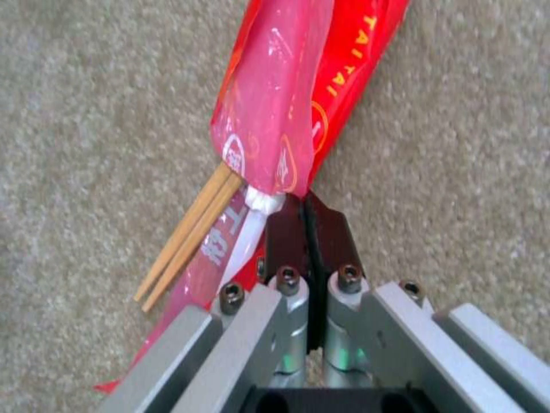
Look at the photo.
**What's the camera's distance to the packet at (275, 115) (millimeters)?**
The packet at (275, 115) is at a depth of 118 mm.

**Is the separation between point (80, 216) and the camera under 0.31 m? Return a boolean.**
True

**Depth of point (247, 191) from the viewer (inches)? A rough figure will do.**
Along the camera's viewing axis, point (247, 191) is 5 in out.

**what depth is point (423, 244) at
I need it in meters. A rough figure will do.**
The estimated depth of point (423, 244) from the camera is 0.12 m.

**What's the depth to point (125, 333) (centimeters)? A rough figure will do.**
Seen from the camera, point (125, 333) lies at a depth of 16 cm.

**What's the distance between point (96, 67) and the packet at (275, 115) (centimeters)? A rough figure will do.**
The estimated distance from the packet at (275, 115) to point (96, 67) is 16 cm.

